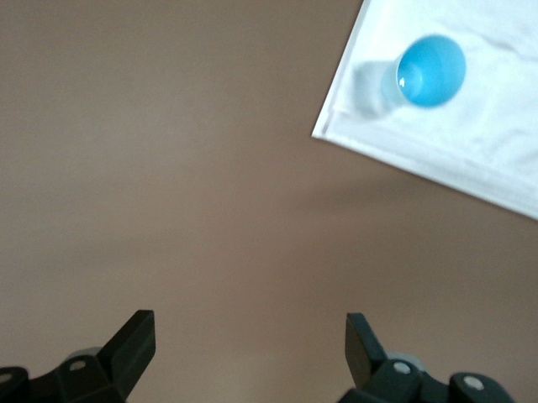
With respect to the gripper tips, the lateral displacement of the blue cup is 0.208 metres to the right.
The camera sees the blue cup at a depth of 0.414 metres.
